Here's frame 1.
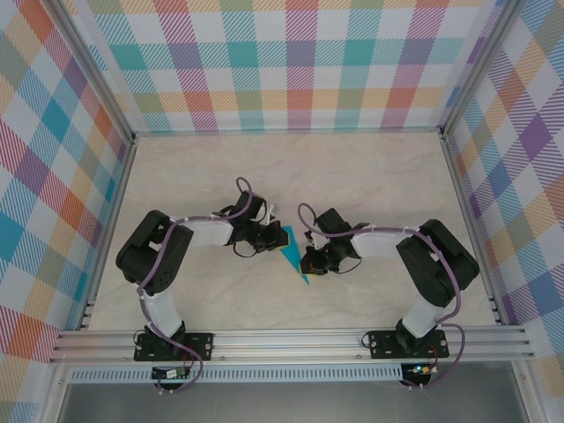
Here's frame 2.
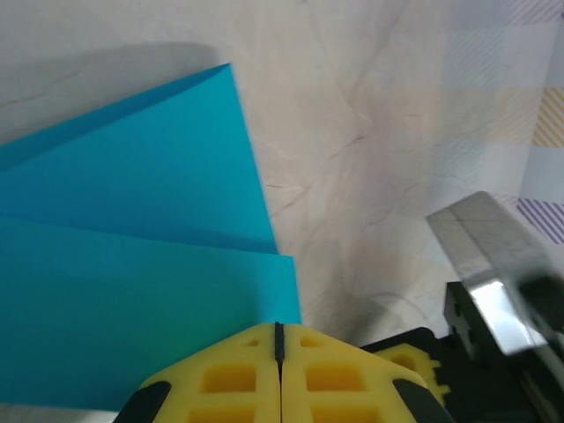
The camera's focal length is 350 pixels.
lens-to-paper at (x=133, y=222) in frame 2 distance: 0.073 metres
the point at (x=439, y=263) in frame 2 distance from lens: 0.278 metres
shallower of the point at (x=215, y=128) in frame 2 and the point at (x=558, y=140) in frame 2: the point at (x=215, y=128) in frame 2
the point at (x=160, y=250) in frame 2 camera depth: 0.076 metres
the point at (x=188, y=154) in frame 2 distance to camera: 0.080 metres
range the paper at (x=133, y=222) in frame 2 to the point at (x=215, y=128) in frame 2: 0.030 metres
